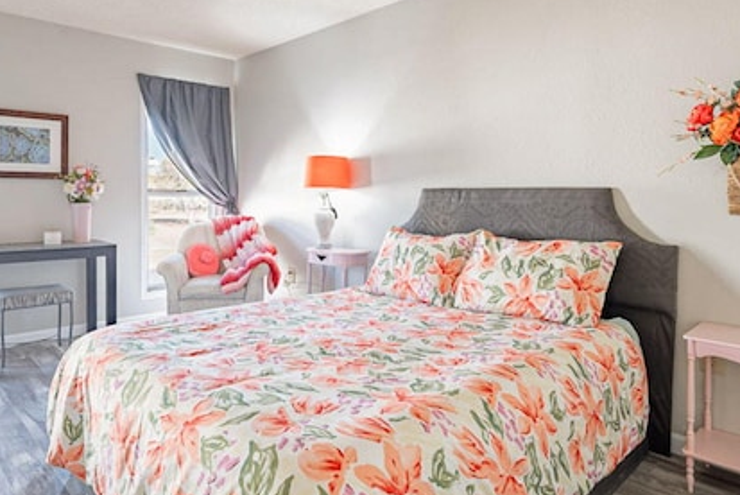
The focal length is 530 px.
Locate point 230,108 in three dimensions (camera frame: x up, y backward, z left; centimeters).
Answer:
(140, -516, 142)

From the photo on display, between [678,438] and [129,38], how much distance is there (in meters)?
4.75

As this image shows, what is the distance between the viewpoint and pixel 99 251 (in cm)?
393

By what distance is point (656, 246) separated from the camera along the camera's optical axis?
276 cm

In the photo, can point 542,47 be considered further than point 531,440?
Yes

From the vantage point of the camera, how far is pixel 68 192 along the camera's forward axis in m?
4.04

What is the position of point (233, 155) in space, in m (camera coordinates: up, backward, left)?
(0.93, -5.20, 1.38)

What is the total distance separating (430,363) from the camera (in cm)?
196

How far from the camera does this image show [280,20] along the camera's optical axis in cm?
402

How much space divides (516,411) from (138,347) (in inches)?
53.0

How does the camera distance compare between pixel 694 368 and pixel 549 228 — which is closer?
pixel 694 368

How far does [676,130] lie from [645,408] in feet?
4.30

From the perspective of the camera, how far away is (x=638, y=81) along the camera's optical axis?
2.78 m

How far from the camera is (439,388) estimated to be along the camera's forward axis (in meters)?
1.70

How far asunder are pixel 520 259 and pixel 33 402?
2815 millimetres

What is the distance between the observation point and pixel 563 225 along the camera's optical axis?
3.01 metres

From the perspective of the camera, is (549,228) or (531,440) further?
(549,228)

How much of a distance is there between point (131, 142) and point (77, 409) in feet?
10.2

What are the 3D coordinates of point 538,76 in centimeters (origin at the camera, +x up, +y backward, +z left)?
(99, -311, -95)

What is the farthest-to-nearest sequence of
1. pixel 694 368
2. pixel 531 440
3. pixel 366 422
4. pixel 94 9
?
pixel 94 9 → pixel 694 368 → pixel 531 440 → pixel 366 422

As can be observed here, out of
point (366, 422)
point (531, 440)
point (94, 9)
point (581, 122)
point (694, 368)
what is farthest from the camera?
point (94, 9)

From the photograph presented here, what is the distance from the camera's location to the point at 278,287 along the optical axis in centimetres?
465

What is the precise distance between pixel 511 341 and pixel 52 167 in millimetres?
3752
